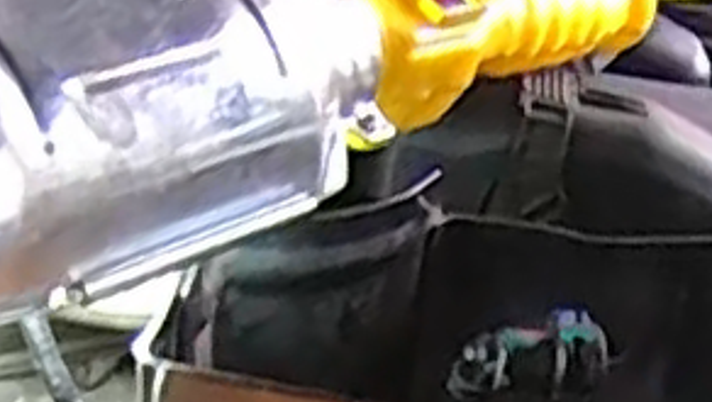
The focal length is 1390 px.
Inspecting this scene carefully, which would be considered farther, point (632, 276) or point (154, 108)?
point (632, 276)

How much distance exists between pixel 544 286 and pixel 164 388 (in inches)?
5.79

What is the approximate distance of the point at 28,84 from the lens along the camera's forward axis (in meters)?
0.274

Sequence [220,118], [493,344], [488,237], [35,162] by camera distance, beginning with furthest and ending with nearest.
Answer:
[488,237]
[493,344]
[220,118]
[35,162]

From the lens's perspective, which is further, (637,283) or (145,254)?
(637,283)

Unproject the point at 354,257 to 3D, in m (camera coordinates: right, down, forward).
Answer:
(0.000, 0.015, 0.365)

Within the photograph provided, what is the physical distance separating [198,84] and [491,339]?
0.344ft

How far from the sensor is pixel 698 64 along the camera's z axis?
595 mm

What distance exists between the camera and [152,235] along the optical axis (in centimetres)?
29.6

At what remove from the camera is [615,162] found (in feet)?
1.456

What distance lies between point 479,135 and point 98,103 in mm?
184

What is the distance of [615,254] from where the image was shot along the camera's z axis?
0.397 m

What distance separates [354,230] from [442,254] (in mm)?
37

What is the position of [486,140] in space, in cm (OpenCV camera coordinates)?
(4.1, -1.9, 44.3)

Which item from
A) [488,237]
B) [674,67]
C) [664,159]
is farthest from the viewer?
[674,67]

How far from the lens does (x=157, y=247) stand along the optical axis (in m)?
0.298

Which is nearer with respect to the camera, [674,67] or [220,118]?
[220,118]

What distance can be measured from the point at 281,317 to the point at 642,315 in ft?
0.361

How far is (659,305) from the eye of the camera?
0.405m

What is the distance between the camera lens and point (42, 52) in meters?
0.279

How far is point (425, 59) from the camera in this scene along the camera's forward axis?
376 mm

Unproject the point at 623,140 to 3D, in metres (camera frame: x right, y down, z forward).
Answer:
(0.084, -0.019, 0.445)

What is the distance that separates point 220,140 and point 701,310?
0.168 metres
